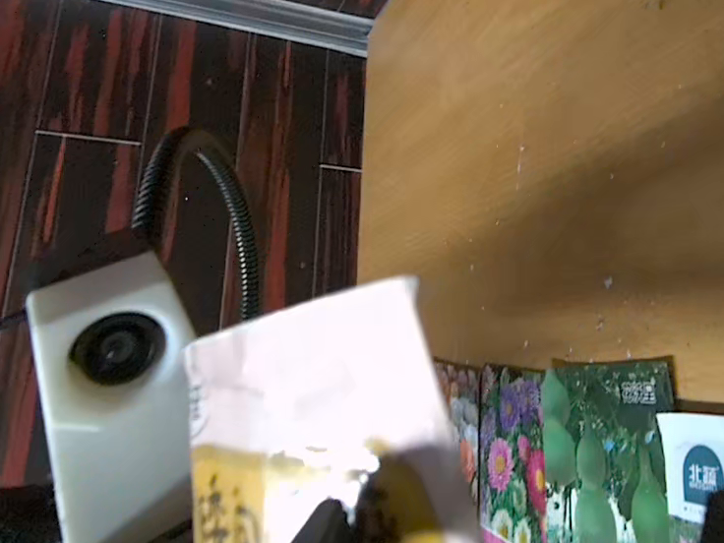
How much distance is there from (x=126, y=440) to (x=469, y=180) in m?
0.410

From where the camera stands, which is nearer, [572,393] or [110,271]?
[110,271]

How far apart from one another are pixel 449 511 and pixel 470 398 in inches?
17.57

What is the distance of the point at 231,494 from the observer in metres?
0.131

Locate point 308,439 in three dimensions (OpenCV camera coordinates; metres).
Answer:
(-0.007, 0.024, 0.113)

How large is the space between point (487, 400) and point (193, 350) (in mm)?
390

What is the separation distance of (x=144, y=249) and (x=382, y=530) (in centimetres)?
11.0

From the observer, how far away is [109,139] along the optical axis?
0.918m

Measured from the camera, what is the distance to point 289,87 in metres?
0.981

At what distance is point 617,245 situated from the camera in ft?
1.152

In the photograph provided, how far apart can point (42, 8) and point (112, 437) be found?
873 mm

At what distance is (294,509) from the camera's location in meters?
0.117

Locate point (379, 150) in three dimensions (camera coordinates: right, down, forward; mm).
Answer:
(27, -143, 828)

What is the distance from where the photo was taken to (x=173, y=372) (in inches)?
7.38

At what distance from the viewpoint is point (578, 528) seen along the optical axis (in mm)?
382

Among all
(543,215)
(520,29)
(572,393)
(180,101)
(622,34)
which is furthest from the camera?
(180,101)

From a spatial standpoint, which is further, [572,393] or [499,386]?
[499,386]

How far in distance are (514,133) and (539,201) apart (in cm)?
6.6

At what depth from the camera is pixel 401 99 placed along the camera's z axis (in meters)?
0.754

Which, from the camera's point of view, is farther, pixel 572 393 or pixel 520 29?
pixel 520 29

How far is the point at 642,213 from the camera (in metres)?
0.330

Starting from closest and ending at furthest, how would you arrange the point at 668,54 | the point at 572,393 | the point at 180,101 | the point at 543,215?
the point at 668,54, the point at 572,393, the point at 543,215, the point at 180,101

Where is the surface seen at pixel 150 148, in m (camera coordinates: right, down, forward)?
(-0.263, -0.157, 0.929)
